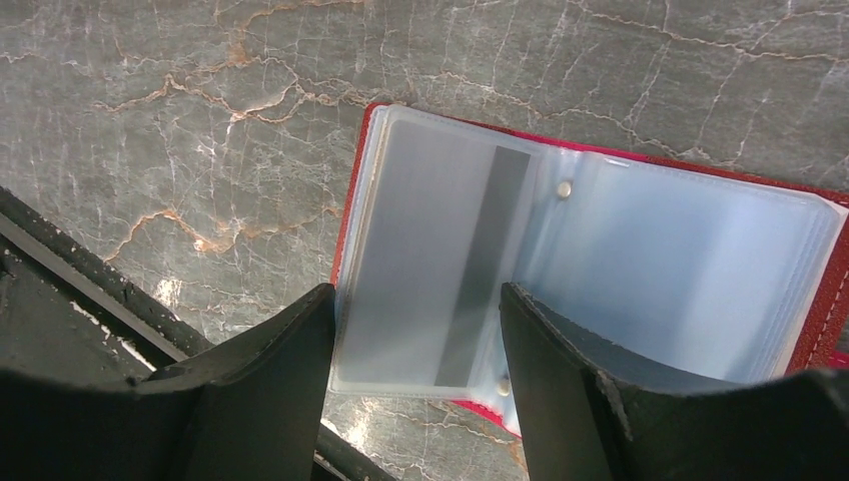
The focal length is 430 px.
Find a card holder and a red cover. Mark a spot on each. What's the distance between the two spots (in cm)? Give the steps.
Card holder: at (673, 256), depth ≈ 12.4 cm
Red cover: at (815, 353), depth ≈ 11.5 cm
Offset across the image ≈ 4.2 cm
Depth offset = 12.4 - 11.5 = 0.9 cm
Total distance = sqrt(offset across the image^2 + depth offset^2) = sqrt(4.2^2 + 0.9^2) = 4.3 cm
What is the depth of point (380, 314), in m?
0.141
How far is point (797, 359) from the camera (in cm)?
11.5
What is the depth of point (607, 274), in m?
0.134
